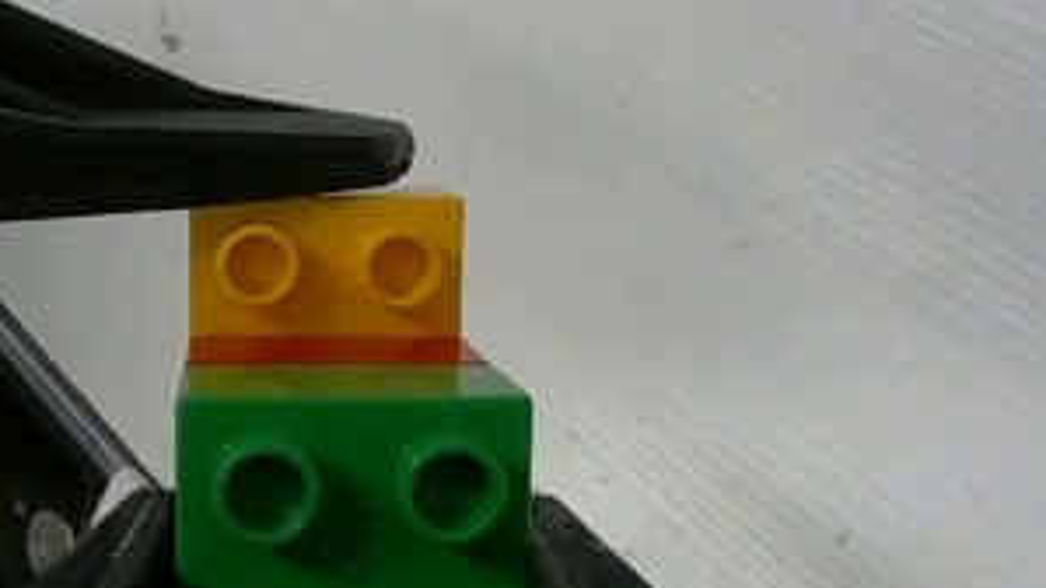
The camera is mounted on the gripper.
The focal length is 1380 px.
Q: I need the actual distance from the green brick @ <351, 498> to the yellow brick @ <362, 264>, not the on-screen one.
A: 3.5 cm
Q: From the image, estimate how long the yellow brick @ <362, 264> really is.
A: 3.0 cm
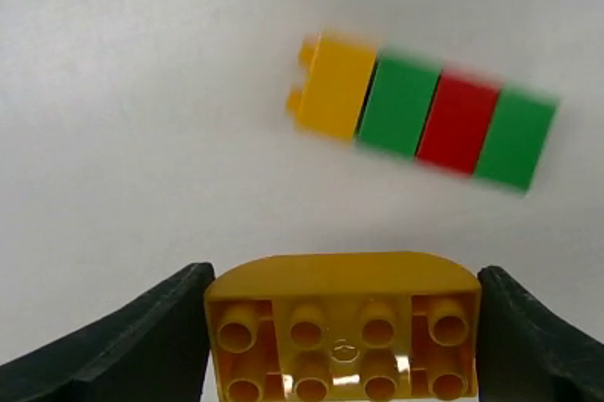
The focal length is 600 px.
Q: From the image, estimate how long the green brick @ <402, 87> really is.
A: 3.0 cm
